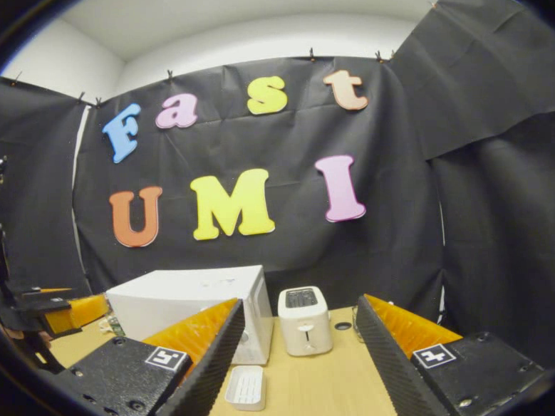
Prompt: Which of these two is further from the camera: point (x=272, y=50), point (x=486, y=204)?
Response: point (x=272, y=50)

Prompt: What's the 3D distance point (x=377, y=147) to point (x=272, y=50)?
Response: 0.910 m

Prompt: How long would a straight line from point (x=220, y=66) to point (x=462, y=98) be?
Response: 1.185 m

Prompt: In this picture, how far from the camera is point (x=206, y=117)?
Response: 0.995 m

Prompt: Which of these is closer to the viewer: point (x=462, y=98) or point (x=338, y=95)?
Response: point (x=462, y=98)

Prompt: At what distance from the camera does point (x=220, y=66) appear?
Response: 1.015 m

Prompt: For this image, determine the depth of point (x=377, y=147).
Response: 0.920 m

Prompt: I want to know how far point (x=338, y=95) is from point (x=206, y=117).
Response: 0.651 m

